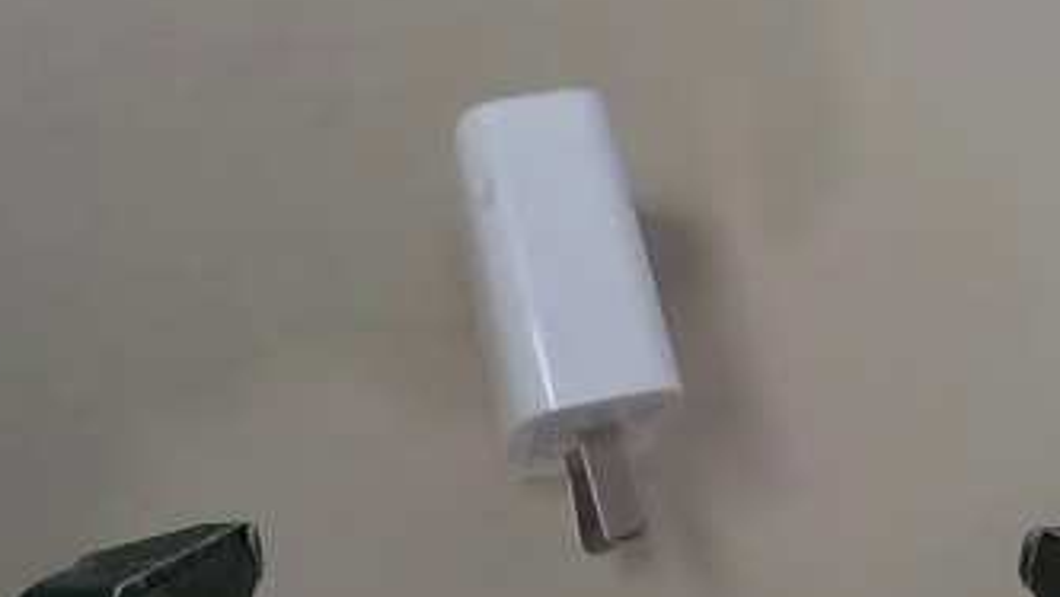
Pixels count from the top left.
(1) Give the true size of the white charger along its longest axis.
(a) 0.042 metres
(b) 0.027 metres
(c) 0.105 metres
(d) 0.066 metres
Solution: (d) 0.066 metres
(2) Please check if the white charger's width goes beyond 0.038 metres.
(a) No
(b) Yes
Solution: (a) No
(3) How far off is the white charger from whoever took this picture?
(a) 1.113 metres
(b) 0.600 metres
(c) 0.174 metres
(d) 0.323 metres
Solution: (c) 0.174 metres
